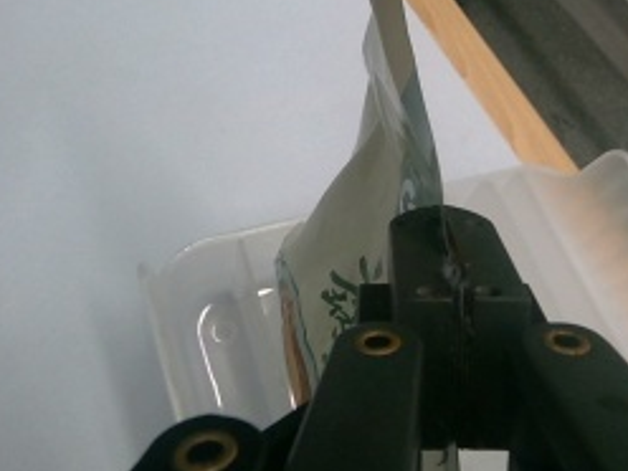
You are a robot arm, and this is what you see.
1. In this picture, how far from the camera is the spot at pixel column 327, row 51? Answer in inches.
14.9 in
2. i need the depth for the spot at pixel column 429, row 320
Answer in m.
0.081 m
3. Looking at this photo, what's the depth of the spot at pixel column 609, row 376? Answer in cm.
6.2 cm
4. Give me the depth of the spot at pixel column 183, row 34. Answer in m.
0.362 m
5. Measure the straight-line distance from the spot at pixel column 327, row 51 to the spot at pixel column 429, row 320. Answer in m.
0.328 m
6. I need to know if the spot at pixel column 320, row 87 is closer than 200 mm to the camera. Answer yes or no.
no
